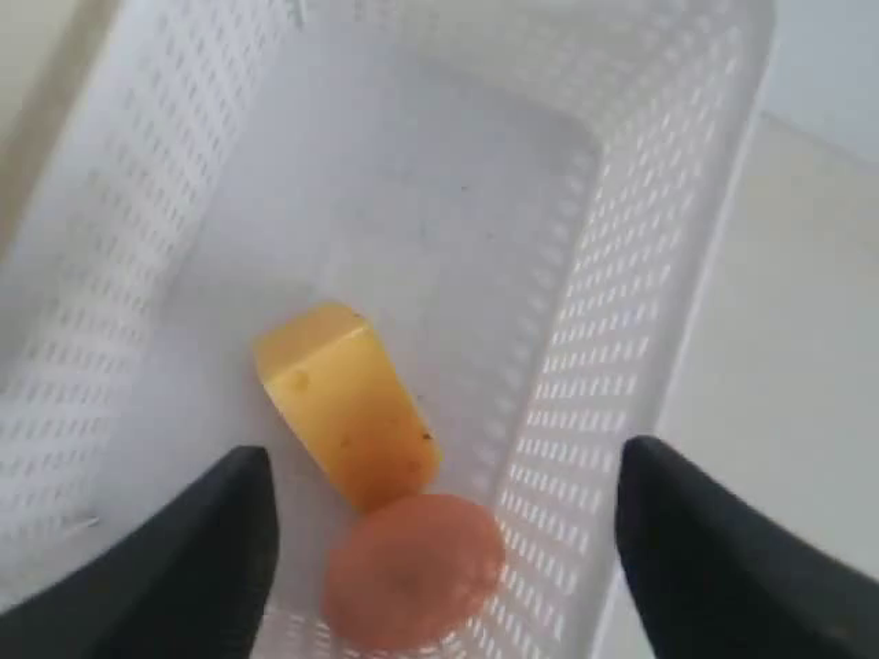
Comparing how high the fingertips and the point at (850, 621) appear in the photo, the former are higher.
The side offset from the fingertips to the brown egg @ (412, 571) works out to 0.8 centimetres left.
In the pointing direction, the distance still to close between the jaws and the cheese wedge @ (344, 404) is 7.1 centimetres.
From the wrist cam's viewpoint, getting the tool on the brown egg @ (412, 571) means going down.
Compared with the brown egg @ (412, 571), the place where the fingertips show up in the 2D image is higher.
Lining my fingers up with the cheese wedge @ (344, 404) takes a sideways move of 2.7 centimetres left.
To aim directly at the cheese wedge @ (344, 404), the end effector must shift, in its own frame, down.
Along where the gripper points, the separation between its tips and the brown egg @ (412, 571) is 5.0 centimetres.
